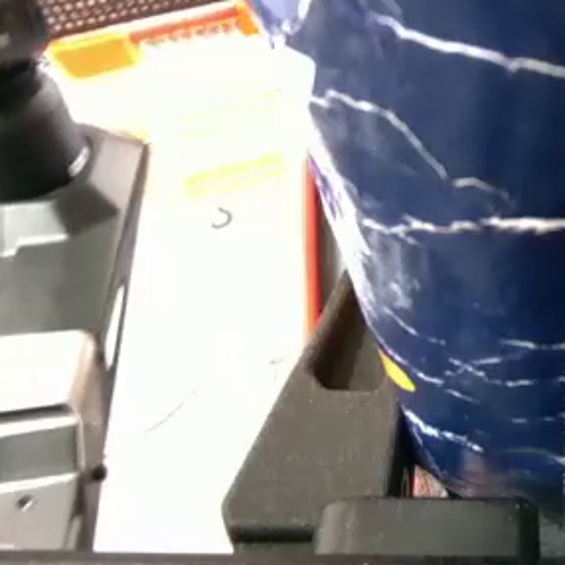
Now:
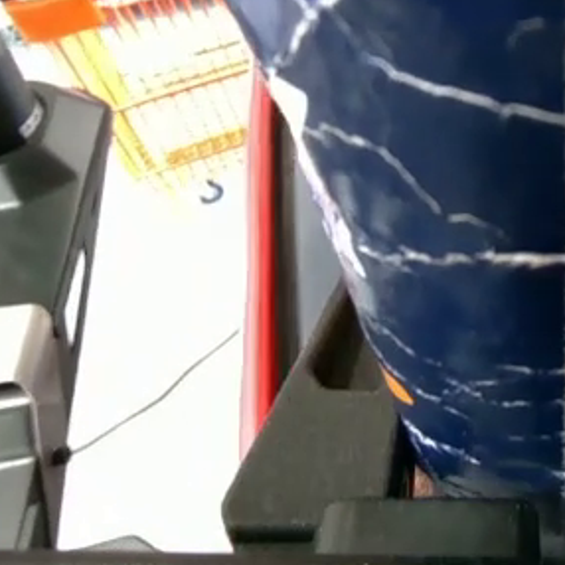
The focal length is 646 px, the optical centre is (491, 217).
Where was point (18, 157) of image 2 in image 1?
[67, 193]
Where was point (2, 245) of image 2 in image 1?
[51, 276]
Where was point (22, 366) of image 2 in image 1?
[72, 388]
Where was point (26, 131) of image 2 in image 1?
[74, 169]
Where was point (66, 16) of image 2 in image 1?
[104, 56]
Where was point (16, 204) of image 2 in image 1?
[64, 237]
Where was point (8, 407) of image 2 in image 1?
[58, 427]
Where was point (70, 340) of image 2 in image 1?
[109, 365]
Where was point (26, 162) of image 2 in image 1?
[73, 198]
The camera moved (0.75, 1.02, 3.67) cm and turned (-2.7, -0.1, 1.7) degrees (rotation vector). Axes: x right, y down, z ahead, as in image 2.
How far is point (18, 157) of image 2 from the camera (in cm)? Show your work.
Same point in image 1: (67, 193)
Lens distortion: small
With the camera's turn undone = (67, 193) rotated by (2.7, 0.1, -1.7) degrees = (67, 175)
Parallax in x = 67 - 18 = 49 px
Pixels from centre = 67 - 491 = -424 px
Depth = (focal length × move right - pixels from centre × move ahead) / parallax = (646 × 0.75 - (-424) × 3.67) / 49 = (484.5 - (-1556.08)) / 49 = 2040.58 / 49 = 41.6 cm
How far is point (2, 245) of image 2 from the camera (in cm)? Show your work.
Same point in image 1: (51, 276)
Lens distortion: small
With the camera's turn undone = (51, 276) rotated by (2.7, 0.1, -1.7) degrees = (56, 258)
Parallax in x = 56 - 2 = 54 px
Pixels from centre = 56 - 491 = -435 px
Depth = (focal length × move right - pixels from centre × move ahead) / parallax = (646 × 0.75 - (-435) × 3.67) / 54 = (484.5 - (-1596.45)) / 54 = 2080.95 / 54 = 38.5 cm
